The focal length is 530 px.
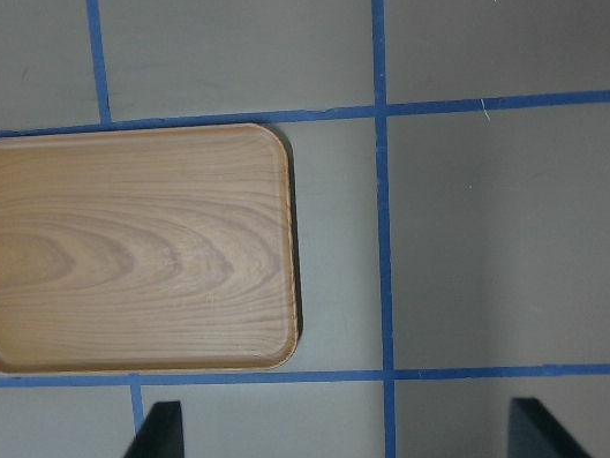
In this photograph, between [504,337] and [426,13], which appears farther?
[504,337]

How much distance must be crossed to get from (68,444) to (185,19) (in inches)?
16.73

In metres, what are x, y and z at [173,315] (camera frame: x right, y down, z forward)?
(-0.123, 0.081, 0.500)

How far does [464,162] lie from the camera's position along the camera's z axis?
458 mm

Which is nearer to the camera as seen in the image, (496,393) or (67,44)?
(67,44)

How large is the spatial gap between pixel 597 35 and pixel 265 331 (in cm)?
38.0

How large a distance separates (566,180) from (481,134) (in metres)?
0.083

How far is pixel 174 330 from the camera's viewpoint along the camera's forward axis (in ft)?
1.650

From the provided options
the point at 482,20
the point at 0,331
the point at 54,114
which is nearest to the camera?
the point at 482,20

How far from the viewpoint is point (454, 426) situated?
50.2 cm

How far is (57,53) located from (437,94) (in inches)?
13.14

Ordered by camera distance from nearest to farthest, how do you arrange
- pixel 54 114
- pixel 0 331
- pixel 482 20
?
pixel 482 20 → pixel 54 114 → pixel 0 331

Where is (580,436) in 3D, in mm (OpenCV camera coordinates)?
(254, 191, 495)

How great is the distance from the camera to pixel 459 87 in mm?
447

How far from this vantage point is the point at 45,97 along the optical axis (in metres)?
0.473

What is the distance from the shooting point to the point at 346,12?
0.443m

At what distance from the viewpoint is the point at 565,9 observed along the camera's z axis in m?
0.431

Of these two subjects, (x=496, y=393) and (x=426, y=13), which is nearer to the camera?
(x=426, y=13)

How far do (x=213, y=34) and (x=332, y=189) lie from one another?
0.552 ft

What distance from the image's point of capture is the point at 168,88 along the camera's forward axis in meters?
0.464

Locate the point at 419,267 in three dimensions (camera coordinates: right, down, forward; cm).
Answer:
(10.2, 3.4, 47.8)

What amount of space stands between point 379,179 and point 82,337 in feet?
1.044

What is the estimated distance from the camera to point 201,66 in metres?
0.459
